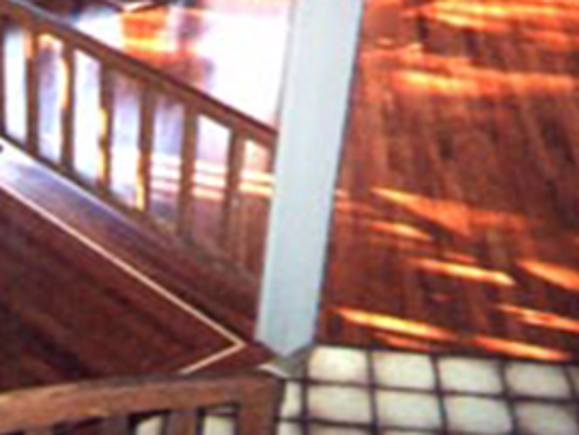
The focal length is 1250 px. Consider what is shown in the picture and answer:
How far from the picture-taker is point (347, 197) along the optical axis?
5.33 m

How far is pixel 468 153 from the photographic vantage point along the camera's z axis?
18.9ft

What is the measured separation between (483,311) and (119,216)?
4.53ft

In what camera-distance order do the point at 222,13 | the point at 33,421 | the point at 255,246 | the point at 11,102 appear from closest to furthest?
the point at 33,421 → the point at 255,246 → the point at 11,102 → the point at 222,13

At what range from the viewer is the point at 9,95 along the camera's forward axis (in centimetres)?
592

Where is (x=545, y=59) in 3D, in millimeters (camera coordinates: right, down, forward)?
(1340, -838, 6796)

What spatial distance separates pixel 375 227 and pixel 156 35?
88.3 inches

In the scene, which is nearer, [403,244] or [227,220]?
[227,220]

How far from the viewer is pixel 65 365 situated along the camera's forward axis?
12.9 ft

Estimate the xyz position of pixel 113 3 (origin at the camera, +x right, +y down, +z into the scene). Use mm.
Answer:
(-1017, -1240, 7138)

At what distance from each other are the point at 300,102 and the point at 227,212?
59 cm

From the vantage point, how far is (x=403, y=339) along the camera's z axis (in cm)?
442

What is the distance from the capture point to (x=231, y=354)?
4.10 metres

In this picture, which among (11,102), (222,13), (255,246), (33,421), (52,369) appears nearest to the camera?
(33,421)

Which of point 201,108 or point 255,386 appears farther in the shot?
point 201,108

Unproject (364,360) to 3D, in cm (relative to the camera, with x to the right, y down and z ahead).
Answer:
(25, 48, 426)

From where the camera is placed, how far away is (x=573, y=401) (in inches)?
165

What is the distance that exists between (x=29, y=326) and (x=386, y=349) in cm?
122

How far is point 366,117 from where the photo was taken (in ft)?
19.7

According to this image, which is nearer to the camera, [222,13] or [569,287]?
[569,287]

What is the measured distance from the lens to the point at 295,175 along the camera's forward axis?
3.85 metres

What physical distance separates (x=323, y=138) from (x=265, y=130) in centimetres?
19

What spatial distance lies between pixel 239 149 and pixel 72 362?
2.84 ft
